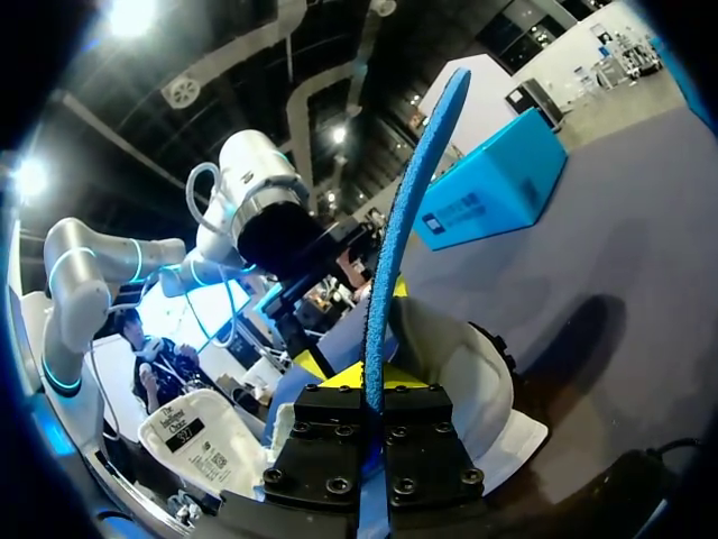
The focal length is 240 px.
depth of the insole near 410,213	7.8 centimetres
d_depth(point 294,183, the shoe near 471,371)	14.7 centimetres
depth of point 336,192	749.3 centimetres
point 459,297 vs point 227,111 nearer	Point 459,297
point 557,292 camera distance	17.9 centimetres
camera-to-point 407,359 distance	11.4 centimetres
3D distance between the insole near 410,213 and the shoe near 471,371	8.0 centimetres
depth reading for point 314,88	428.7 centimetres
